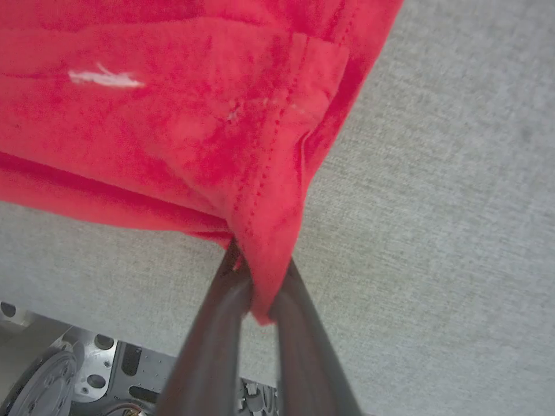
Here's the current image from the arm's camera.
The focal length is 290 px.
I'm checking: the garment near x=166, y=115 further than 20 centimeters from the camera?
nope
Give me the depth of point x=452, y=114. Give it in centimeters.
10.0 centimeters
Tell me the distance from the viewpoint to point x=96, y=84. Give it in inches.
3.4 inches
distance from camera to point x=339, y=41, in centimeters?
8.8 centimeters
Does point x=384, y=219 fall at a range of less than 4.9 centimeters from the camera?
nope
